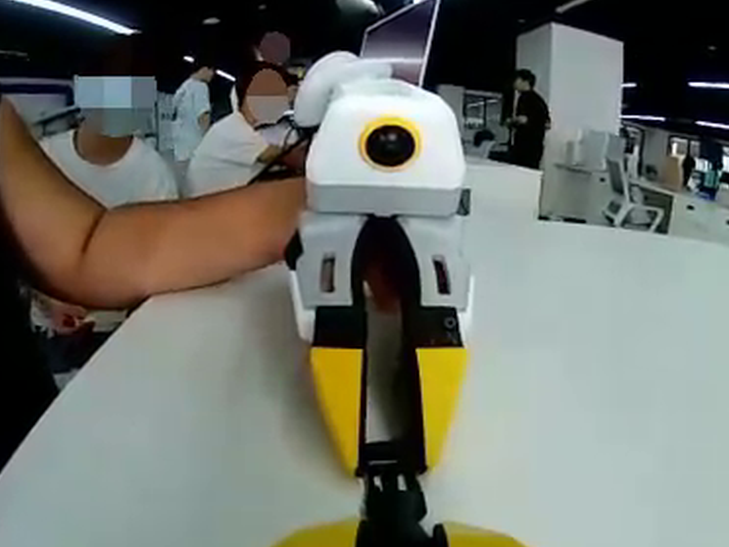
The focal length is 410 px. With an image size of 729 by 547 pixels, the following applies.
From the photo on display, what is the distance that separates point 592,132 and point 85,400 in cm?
436.7

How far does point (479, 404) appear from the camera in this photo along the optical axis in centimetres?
18.9

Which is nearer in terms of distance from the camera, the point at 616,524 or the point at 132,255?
the point at 616,524

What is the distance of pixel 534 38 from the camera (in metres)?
4.290

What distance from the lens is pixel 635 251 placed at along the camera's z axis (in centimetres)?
48.9

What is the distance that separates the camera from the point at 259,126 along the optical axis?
1.537m

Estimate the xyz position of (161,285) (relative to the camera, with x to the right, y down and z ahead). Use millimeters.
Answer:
(-177, 4, 331)

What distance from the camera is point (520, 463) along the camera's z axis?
0.485ft

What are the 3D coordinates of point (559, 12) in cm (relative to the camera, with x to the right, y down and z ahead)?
(207.0, -311.2, 367.3)

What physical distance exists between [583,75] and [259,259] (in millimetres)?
5067

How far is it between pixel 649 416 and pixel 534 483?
0.088m

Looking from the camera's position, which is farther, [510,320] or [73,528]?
[510,320]

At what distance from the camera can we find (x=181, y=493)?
5.36 inches

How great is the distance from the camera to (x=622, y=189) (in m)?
2.802

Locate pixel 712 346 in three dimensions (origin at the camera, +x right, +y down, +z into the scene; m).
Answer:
(0.269, 0.044, 0.235)

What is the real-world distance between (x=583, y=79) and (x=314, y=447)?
518.7 cm

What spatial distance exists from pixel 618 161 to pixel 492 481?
3527mm

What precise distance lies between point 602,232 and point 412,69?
17.53 inches

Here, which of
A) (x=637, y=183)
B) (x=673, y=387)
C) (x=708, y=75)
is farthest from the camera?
(x=708, y=75)

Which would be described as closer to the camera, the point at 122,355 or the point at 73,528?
the point at 73,528

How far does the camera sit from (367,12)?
4.810 feet

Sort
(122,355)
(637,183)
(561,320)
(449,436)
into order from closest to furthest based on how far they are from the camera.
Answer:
(449,436), (122,355), (561,320), (637,183)

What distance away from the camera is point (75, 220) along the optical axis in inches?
12.22
